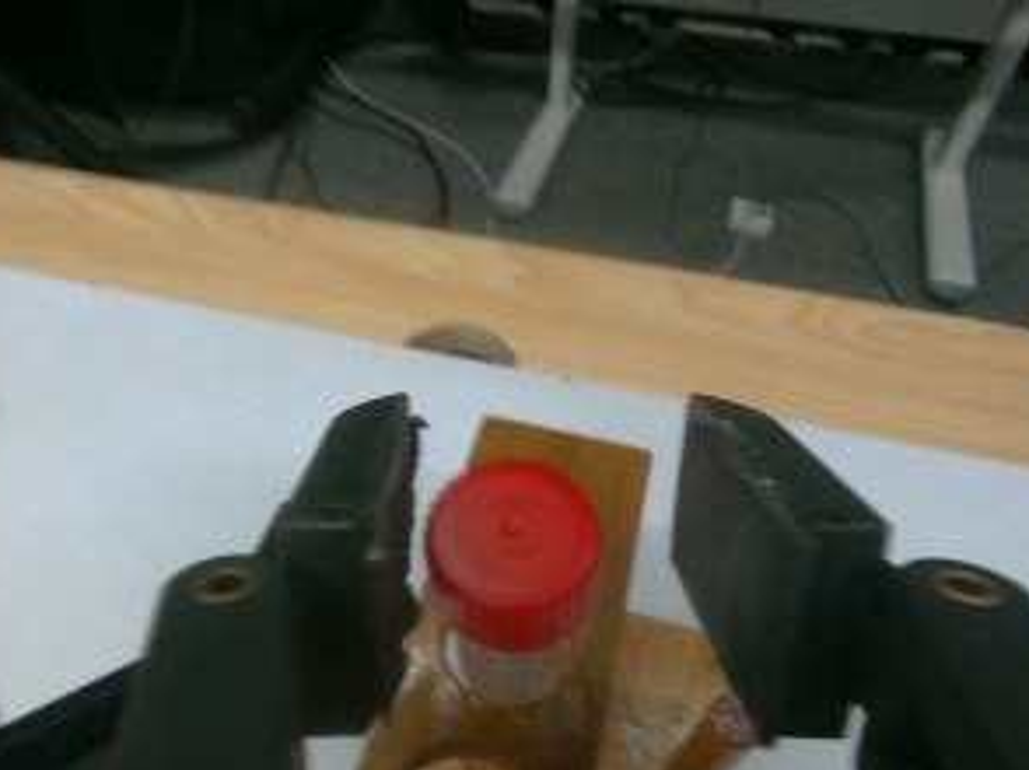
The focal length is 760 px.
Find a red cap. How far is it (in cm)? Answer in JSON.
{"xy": [516, 526], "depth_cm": 8.7}
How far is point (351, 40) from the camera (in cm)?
185.1
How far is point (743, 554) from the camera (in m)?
0.083
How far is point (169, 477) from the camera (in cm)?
25.2
